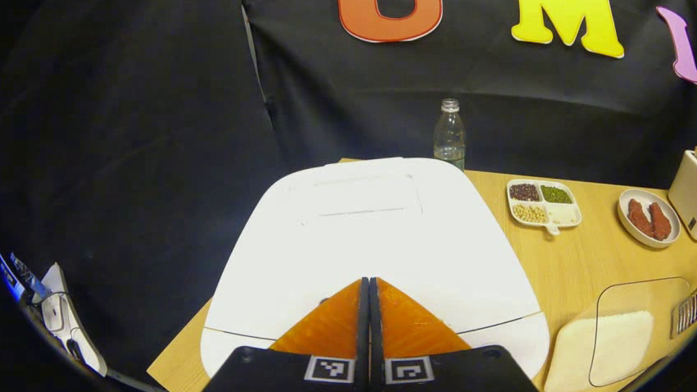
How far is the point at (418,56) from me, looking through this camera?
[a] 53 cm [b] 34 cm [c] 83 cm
a
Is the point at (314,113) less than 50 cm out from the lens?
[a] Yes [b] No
b
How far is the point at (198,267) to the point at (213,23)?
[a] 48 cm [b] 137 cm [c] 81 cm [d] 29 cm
c
